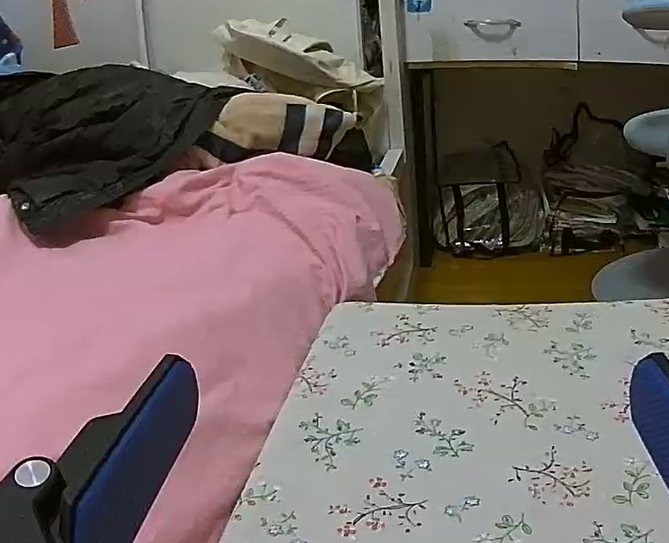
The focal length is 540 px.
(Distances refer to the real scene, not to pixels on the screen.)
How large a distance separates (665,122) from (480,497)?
639mm

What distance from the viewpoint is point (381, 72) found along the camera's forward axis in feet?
3.872

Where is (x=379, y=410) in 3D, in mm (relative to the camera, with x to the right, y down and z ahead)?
(31, 105, 397)

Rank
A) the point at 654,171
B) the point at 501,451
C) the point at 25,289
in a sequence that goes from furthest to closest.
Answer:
the point at 654,171, the point at 25,289, the point at 501,451

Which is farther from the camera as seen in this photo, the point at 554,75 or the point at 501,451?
the point at 554,75

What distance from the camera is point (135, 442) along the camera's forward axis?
0.300ft

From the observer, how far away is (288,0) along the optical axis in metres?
1.127

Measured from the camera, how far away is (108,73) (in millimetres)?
954

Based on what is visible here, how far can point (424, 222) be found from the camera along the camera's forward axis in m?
1.487

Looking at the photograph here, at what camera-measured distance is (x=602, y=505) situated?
0.924 ft

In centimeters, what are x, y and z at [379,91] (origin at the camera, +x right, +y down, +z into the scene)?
(9.3, -38.6, 111.2)

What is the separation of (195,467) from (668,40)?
4.177 ft

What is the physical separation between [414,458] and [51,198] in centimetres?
52.6

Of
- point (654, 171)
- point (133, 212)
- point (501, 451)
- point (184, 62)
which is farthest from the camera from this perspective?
point (654, 171)

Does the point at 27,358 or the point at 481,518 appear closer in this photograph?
the point at 481,518

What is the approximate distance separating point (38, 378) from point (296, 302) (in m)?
0.261

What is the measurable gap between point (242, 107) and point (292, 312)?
0.420 m

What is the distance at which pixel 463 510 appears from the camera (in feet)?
0.995

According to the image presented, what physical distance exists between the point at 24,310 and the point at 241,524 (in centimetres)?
27.9

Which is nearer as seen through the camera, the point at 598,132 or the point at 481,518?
the point at 481,518

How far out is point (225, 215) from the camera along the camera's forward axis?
661 millimetres

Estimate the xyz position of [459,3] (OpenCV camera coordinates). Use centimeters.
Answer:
(27.1, -60.0, 108.3)

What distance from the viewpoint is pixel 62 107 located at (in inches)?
35.05
